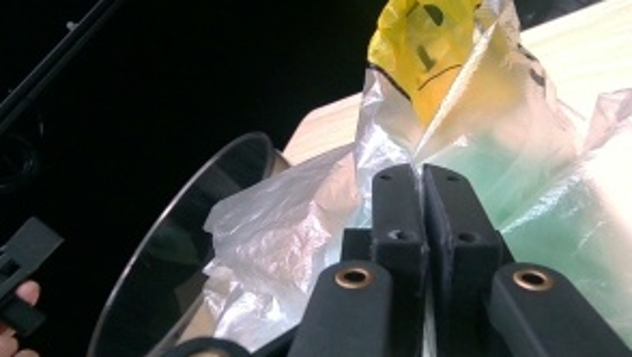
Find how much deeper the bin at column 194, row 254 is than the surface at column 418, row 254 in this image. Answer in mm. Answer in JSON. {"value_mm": 284}
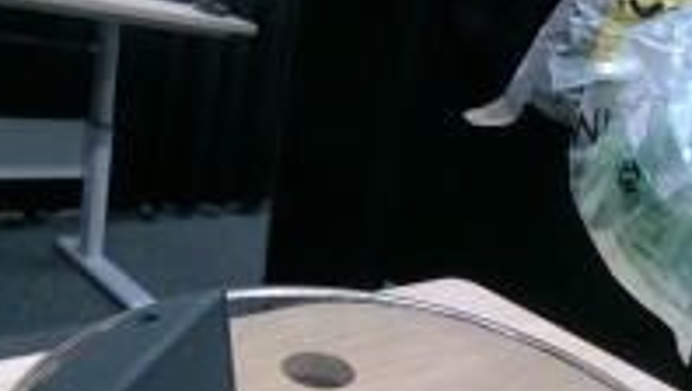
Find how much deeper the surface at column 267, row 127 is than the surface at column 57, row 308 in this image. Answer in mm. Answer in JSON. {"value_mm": 837}
